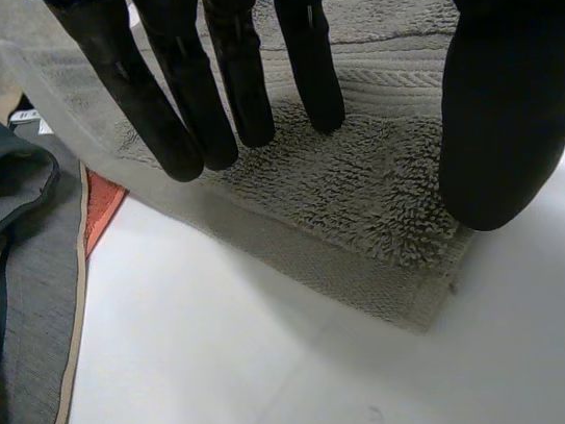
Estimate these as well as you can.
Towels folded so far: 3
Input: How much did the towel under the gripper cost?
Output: Can't tell from the photo.
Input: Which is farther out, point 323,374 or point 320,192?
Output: point 320,192
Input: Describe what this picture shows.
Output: A black robotic hand is over a grey-green terry towel on a white surface, with a dark grey cloth with a tan edge and a bit of reddish fabric at the left.
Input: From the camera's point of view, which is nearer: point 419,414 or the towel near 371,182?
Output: point 419,414
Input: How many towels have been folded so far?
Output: 3 towels.
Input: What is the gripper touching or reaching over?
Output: A grey-green terry towel.
